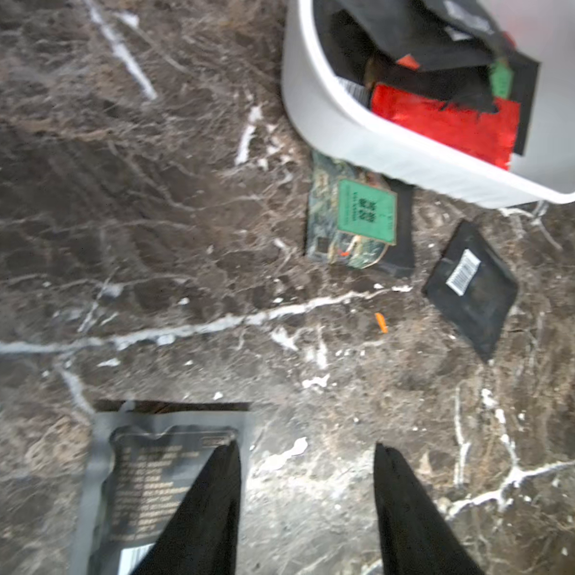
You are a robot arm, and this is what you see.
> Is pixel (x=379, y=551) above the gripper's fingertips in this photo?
no
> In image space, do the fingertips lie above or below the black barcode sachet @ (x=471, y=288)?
below
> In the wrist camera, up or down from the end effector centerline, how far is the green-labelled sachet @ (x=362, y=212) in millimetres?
up: 26 mm
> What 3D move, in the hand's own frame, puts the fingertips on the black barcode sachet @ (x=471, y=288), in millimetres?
right: 130 mm, down: 39 mm, forward: 173 mm
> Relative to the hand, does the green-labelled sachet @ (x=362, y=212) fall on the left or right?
right
